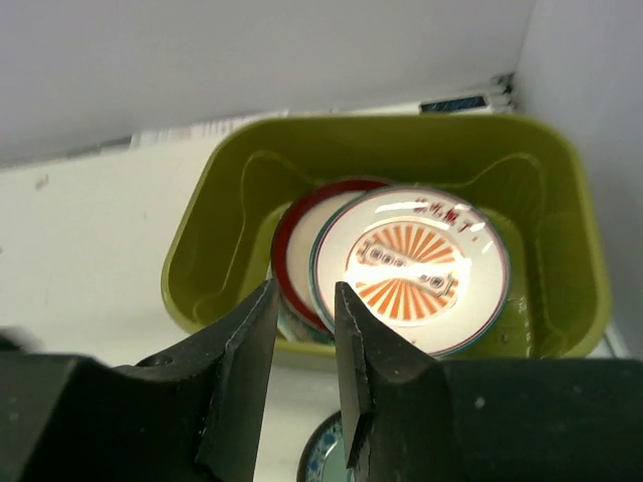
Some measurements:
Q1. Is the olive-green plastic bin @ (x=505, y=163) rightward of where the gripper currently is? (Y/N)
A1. Y.

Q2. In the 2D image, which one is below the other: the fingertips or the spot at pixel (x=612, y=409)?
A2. The spot at pixel (x=612, y=409).

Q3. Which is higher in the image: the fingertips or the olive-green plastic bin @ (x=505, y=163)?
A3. The olive-green plastic bin @ (x=505, y=163).

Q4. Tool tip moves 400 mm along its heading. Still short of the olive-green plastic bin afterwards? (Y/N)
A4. N.

